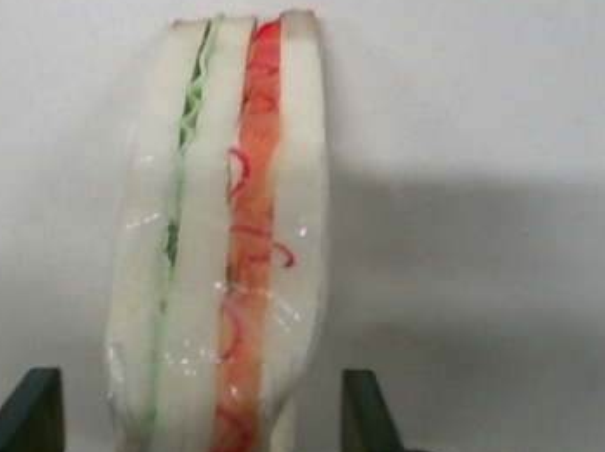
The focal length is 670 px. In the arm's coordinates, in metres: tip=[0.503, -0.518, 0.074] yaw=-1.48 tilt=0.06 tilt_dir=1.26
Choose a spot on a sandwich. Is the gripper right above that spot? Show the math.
Sandwich: pixel (222, 274)
Spot straight below the gripper: (206, 393)
Error right in the image ~ 0.004 m
Error up in the image ~ 0.030 m
Image right, in the arm's axes = (cos(yaw), sin(yaw)) = (cos(-1.48), sin(-1.48)) = (0.091, -0.996)
Image up, in the arm's axes = (-sin(yaw), cos(yaw)) = (0.996, 0.091)
Move = error right * image right + error up * image up = 0.004 * (0.091, -0.996) + 0.030 * (0.996, 0.091) = (0.030, -0.001) m
Goal = tip + move = (0.503, -0.518) + (0.030, -0.001) = (0.533, -0.519) m
Length of the move = sqrt(0.030**2 + (-0.001)**2) = 0.030 m
Lined up (within 0.02 m)? 0.030 >= 0.02, so no
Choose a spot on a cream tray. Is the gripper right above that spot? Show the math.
Cream tray: pixel (529, 14)
Spot straight below the gripper: (206, 393)
Error right in the image ~ 0.096 m
Error up in the image ~ 0.096 m
Image right, in the arm's axes = (cos(yaw), sin(yaw)) = (cos(-1.48), sin(-1.48)) = (0.091, -0.996)
Image up, in the arm's axes = (-sin(yaw), cos(yaw)) = (0.996, 0.091)
Move = error right * image right + error up * image up = 0.096 * (0.091, -0.996) + 0.096 * (0.996, 0.091) = (0.104, -0.087) m
Goal = tip + move = (0.503, -0.518) + (0.104, -0.087) = (0.607, -0.605) m
Length of the move = sqrt(0.104**2 + (-0.087)**2) = 0.136 m
Lined up (within 0.02 m)? 0.136 >= 0.02, so no
